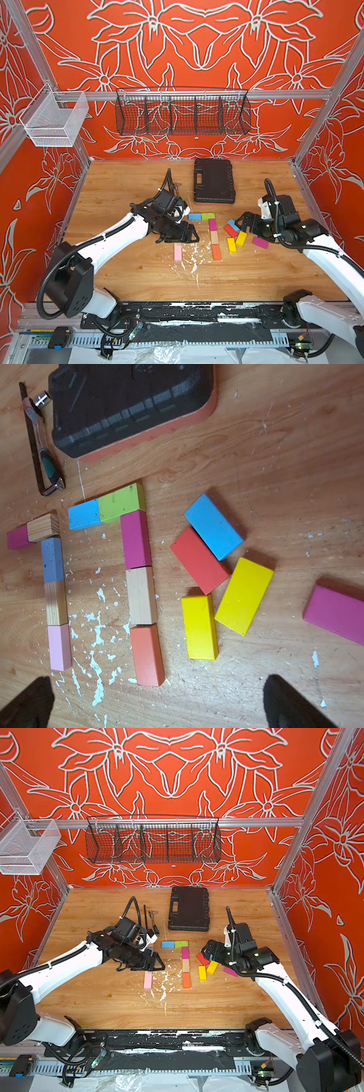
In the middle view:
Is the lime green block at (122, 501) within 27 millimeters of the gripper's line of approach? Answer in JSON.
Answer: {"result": false}
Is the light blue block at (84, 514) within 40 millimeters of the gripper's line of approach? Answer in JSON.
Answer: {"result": false}
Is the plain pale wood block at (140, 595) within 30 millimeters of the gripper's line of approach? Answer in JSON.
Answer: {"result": false}
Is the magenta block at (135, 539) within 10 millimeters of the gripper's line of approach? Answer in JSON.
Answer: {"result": false}
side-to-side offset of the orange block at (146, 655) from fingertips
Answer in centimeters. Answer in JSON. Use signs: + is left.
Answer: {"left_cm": 1.6}
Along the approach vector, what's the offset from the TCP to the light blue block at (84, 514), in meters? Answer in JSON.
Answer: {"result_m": 0.232}
